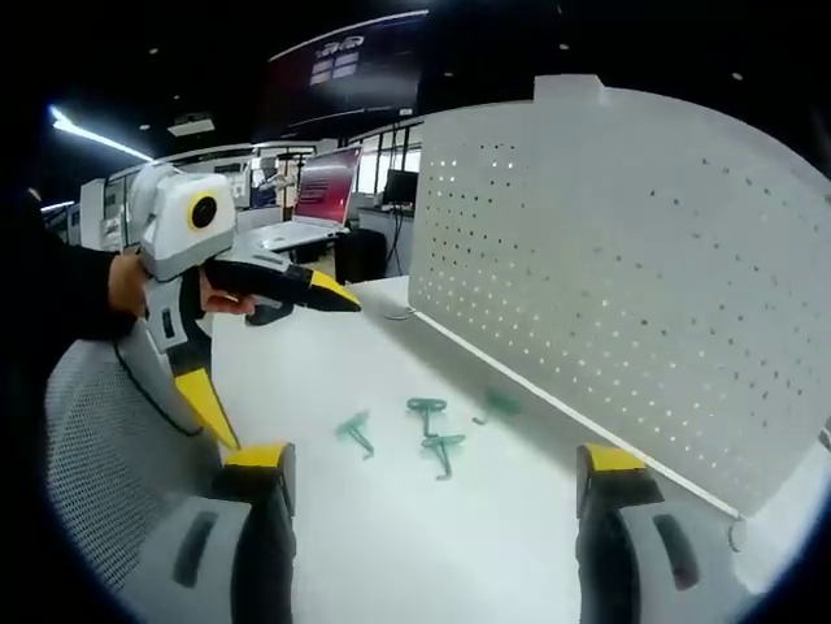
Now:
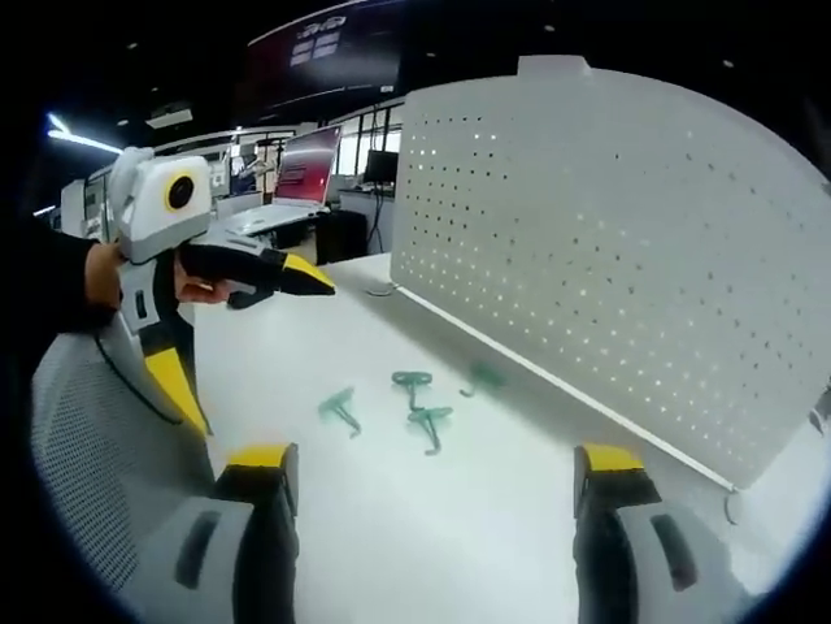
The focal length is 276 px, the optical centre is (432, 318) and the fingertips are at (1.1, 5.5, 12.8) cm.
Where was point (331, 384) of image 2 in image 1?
[348, 406]
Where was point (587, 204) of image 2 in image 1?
[601, 234]
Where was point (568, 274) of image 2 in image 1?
[582, 306]
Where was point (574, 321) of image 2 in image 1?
[588, 353]
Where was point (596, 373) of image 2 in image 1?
[608, 404]
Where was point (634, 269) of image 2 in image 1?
[646, 301]
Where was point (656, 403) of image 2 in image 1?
[665, 433]
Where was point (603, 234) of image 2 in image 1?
[616, 265]
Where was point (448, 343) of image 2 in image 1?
[464, 371]
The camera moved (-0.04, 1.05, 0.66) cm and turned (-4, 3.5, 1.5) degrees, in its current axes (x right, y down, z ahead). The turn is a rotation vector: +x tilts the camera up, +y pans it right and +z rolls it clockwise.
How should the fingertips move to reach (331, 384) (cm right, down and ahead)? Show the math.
Match in image 1: (348, 406)
Lens distortion: small
Without the rotation = (348, 406) rotated by (4, -3.5, -1.5) degrees = (333, 389)
Disparity in y = 389 - 384 = 5 px, too small to triangulate
Depth: about 29.0 cm
Right of the camera: about -11.4 cm
Down from the camera: about 7.4 cm
From the fingertips = (right, down, depth) - fingertips = (-11.4, 7.4, 29.0) - (1.1, 5.5, 12.8) = (-12.5, 1.9, 16.2) cm
Between the fingers? no
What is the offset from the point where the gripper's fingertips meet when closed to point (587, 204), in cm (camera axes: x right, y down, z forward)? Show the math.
Match in image 1: (601, 234)
Lens distortion: too large to triangulate
Depth: about 23.5 cm
Right of the camera: about 16.1 cm
Down from the camera: about -11.8 cm
From the fingertips = (right, down, depth) - fingertips = (16.1, -11.8, 23.5) - (1.1, 5.5, 12.8) = (15.0, -17.3, 10.7) cm
Between the fingers? no
